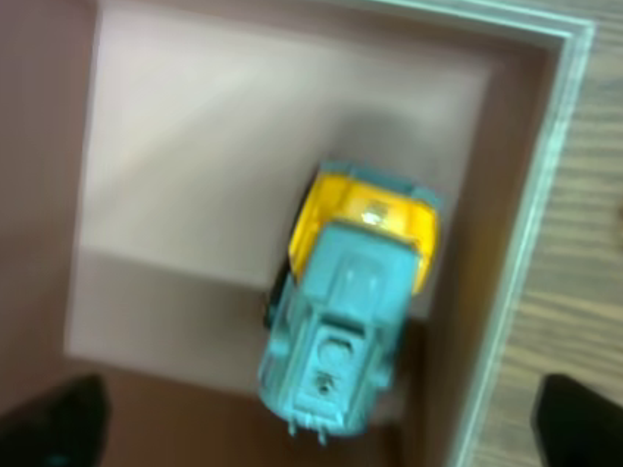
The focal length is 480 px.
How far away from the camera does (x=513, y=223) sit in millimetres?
150

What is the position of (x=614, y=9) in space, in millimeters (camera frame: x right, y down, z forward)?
(138, -102, 213)

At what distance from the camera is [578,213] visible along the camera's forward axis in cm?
23.1

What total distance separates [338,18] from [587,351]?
0.673ft

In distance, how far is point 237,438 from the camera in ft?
0.72

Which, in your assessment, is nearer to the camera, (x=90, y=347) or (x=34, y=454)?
(x=34, y=454)

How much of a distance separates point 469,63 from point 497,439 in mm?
195

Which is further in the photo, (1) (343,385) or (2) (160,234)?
(2) (160,234)

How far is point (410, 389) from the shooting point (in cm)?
25.0

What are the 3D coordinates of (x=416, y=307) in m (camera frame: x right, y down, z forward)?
(0.054, 0.038, 0.245)

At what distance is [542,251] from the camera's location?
9.28 inches

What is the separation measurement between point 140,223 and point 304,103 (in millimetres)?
105

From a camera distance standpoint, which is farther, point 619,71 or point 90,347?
point 90,347

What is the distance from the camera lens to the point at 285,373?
18.6 cm

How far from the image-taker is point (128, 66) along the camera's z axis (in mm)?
234

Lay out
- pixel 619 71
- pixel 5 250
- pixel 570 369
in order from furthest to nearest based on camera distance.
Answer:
1. pixel 570 369
2. pixel 619 71
3. pixel 5 250

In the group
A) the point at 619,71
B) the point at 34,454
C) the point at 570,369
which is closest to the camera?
the point at 34,454

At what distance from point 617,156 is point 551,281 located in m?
0.07

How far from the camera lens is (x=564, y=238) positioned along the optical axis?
0.23 meters

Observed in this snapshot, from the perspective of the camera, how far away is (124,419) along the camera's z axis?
0.22 meters

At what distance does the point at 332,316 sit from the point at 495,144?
0.295ft

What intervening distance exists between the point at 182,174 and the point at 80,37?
0.08 meters

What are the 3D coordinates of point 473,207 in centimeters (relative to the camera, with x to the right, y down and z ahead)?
(6.8, -1.1, 20.0)
